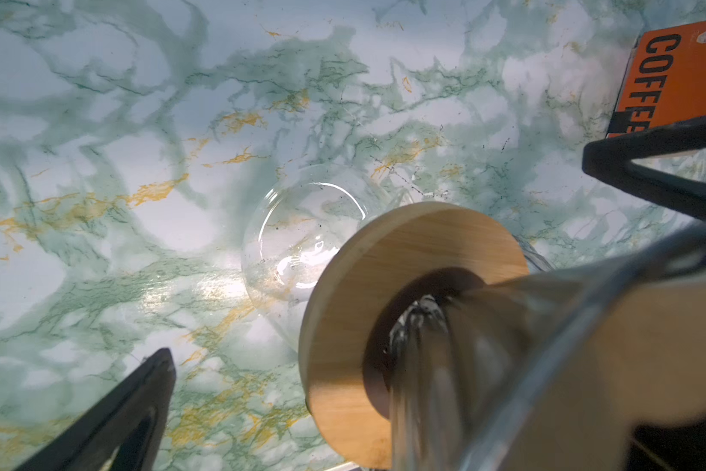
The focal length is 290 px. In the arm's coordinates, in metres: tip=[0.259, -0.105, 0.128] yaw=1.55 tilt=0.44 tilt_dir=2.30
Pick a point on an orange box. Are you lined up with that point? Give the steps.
Orange box: pixel (653, 70)
Spot straight below the gripper: (310, 363)
Error right in the image ≈ 0.386 m
Error up in the image ≈ 0.130 m
Image right, in the arm's axes = (cos(yaw), sin(yaw)) = (cos(1.55), sin(1.55)) = (0.021, 1.000)
Image up, in the arm's axes = (-sin(yaw), cos(yaw)) = (-1.000, 0.021)
Move = error right × image right + error up × image up = 0.386 × (0.021, 1.000) + 0.130 × (-1.000, 0.021) = (-0.122, 0.389) m
New position = tip + move = (0.259, -0.105) + (-0.122, 0.389) = (0.137, 0.284) m
Distance to move = √((-0.122)² + 0.389²) = 0.408 m
Lined up (within 0.02 m)? 0.408 ≥ 0.02, so no
